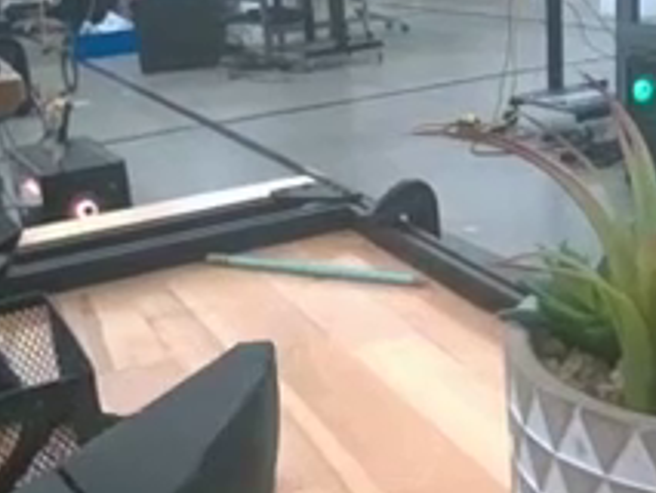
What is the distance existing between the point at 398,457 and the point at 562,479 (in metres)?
0.21

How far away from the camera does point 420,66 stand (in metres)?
4.90

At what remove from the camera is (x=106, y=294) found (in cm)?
73.4

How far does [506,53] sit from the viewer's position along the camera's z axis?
4810 mm

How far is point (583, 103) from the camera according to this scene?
4459 millimetres

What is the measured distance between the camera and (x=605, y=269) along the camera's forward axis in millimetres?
277

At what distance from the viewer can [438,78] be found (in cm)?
463.0

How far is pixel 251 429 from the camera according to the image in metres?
0.09

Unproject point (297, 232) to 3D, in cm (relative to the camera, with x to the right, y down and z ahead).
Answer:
(-2.4, -1.1, 81.6)

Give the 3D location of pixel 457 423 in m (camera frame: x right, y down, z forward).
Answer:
(0.066, 0.090, 0.502)

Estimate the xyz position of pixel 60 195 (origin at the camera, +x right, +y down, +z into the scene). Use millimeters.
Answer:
(-688, -131, 2612)

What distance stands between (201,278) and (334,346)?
0.573 feet

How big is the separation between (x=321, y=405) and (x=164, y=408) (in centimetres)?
45.4

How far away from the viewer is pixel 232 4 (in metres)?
5.04

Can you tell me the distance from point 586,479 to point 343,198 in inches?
23.13

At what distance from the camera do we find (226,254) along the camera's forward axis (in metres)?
0.80
